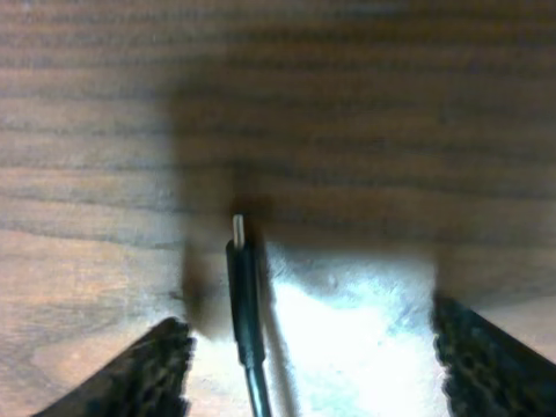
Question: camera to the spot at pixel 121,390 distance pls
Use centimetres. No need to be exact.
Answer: The camera is 7 centimetres from the spot at pixel 121,390.

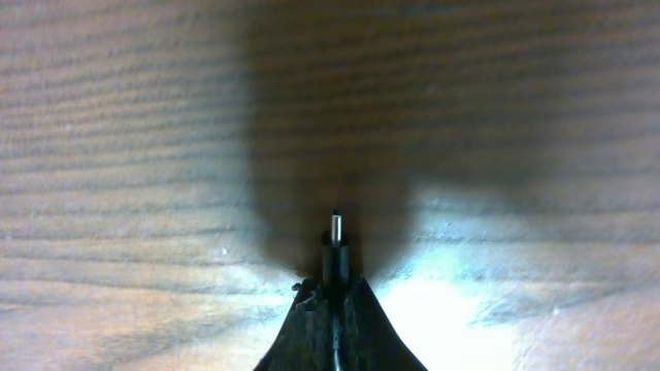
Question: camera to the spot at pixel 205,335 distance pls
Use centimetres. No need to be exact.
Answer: The camera is 11 centimetres from the spot at pixel 205,335.

